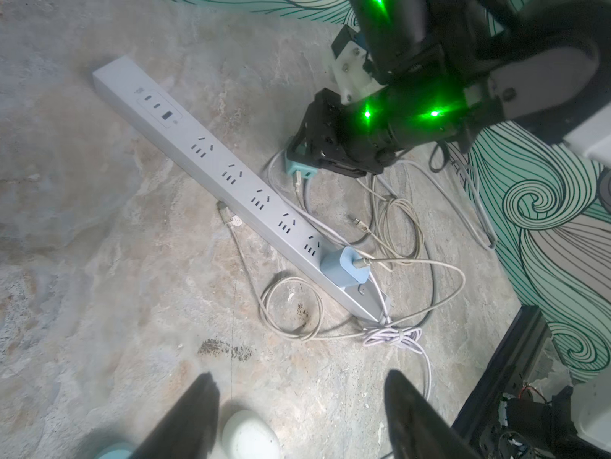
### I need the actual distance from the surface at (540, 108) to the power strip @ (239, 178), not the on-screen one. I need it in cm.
26.8 cm

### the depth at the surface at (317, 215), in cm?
38.8 cm

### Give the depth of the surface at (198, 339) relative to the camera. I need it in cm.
26.7 cm

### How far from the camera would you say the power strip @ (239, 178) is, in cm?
30.9 cm

